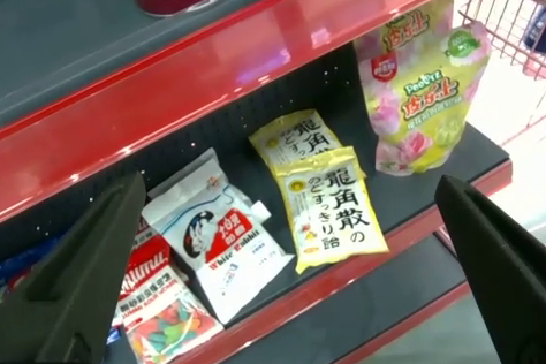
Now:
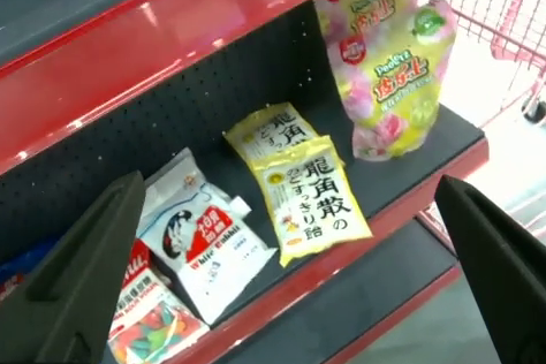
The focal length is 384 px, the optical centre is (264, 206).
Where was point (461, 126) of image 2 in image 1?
[486, 146]
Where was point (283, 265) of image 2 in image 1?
[299, 272]
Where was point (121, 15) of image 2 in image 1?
[177, 52]
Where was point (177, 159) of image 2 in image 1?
[202, 159]
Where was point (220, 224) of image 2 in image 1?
[240, 227]
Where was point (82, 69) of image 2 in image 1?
[138, 100]
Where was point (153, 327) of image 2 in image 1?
[170, 322]
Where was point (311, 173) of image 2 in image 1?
[332, 183]
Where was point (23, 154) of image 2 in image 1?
[75, 177]
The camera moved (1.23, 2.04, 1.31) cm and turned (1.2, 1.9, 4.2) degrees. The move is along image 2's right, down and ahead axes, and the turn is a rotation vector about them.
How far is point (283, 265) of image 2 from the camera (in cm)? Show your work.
Same point in image 1: (299, 272)
Lens distortion: small
Corrected for the turn = (299, 272) rotated by (-1.2, -1.9, -4.2) degrees = (291, 278)
Parallax in y = 278 − 265 = 13 px
Pixels from centre = 278 − 206 = 72 px
Depth = (focal length × move down − pixels from centre × move ahead) / parallax = (384 × 2.04 − 72 × 1.31) / 13 = (783.36 − 94.32) / 13 = 689.04 / 13 = 53.0 cm
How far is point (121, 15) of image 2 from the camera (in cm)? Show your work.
Same point in image 1: (177, 52)
Lens distortion: small
Corrected for the turn = (177, 52) rotated by (-1.2, -1.9, -4.2) degrees = (153, 67)
Parallax in y = 67 − 15 = 52 px
Pixels from centre = 67 − 206 = -139 px
Depth = (focal length × move down − pixels from centre × move ahead) / parallax = (384 × 2.04 − (-139) × 1.31) / 52 = (783.36 − (-182.09)) / 52 = 965.45 / 52 = 18.6 cm
